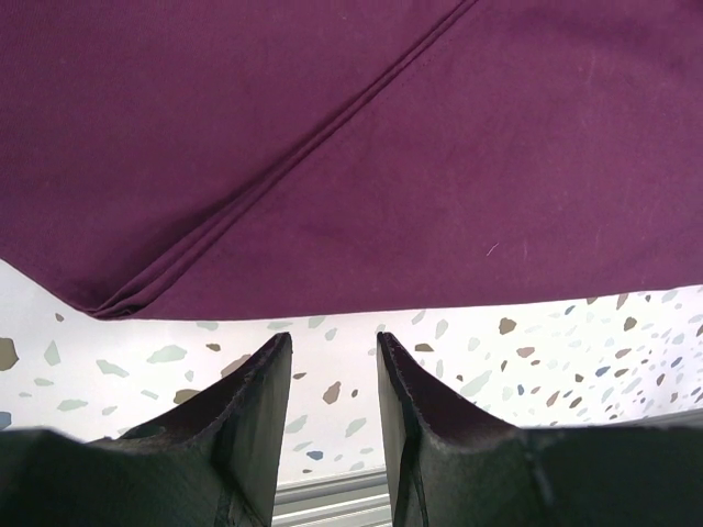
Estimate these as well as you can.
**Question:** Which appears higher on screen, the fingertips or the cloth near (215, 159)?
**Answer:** The cloth near (215, 159)

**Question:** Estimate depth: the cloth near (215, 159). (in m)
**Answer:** ~0.198 meters

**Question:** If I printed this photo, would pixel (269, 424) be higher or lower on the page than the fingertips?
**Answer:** Lower

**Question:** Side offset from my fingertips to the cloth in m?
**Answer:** Left 0.058 meters

